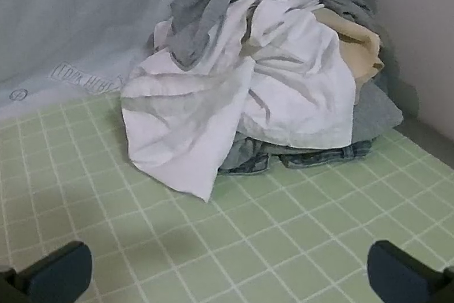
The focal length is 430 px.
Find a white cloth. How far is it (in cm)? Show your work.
Location: (273, 78)
Endpoints: (125, 124), (338, 41)
Apparent size = √((338 − 125)² + (124 − 41)²) = 229 px
Actual size ≈ 27.5 cm
Depth = focal length × actual size ÷ apparent size = 430 × 27.5 ÷ 229 = 51.6 cm
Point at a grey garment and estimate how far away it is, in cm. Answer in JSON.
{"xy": [200, 10], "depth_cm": 52.8}
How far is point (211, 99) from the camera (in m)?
0.483
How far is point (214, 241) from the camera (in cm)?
41.8
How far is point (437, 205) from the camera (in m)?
0.449
